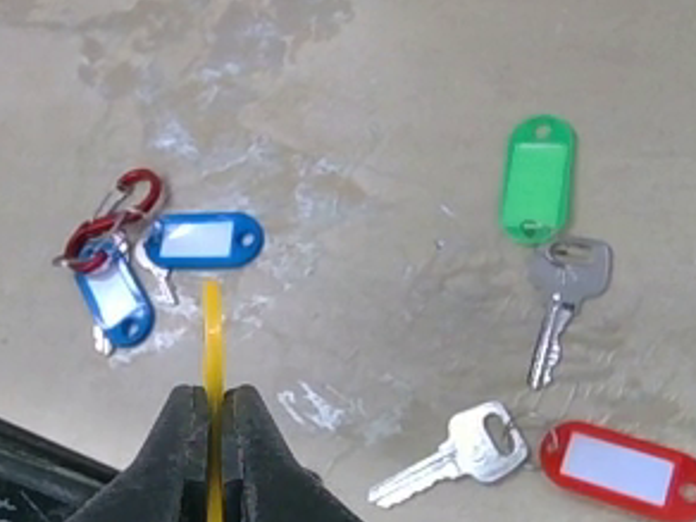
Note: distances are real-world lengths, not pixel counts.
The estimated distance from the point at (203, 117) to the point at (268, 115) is 3 cm.
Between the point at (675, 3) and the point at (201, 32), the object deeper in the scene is the point at (201, 32).
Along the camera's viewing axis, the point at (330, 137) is 36 cm out.
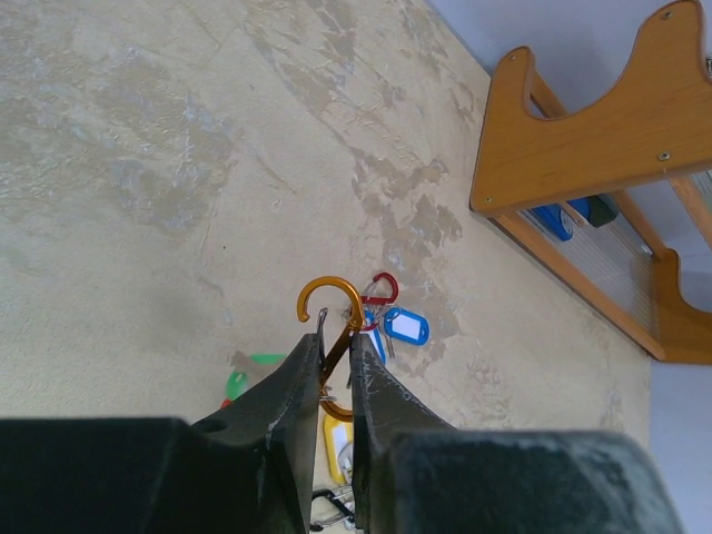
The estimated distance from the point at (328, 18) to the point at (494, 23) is 21 cm.
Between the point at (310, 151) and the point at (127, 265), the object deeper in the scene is the point at (310, 151).
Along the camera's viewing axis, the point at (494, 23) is 43 cm out.
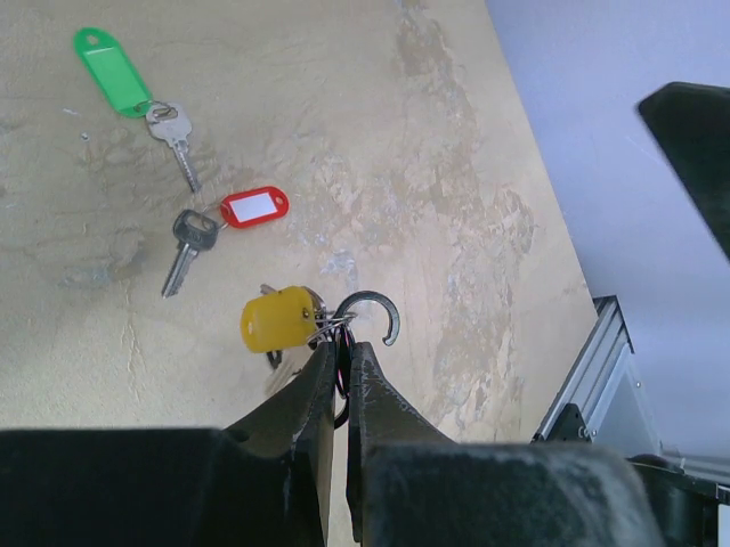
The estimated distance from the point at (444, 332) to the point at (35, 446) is 38 cm.
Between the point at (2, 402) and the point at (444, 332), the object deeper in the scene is the point at (444, 332).
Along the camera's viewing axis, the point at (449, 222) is 42 cm out.
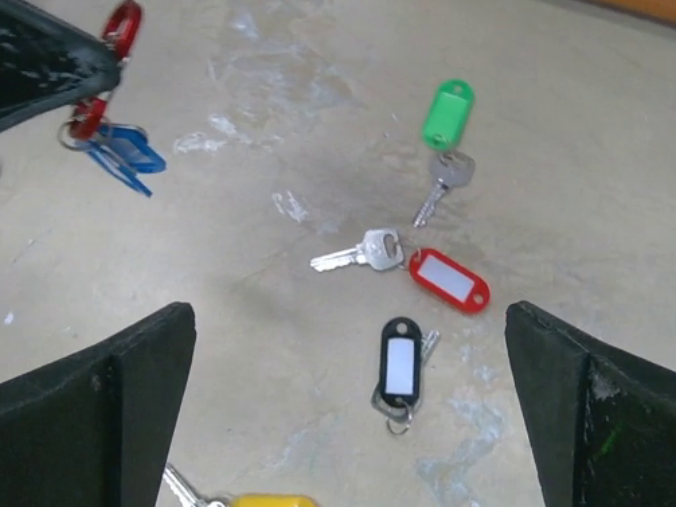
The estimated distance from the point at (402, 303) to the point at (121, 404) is 21 cm.
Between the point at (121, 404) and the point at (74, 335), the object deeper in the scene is the point at (74, 335).
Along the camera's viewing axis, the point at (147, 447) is 12 cm out.
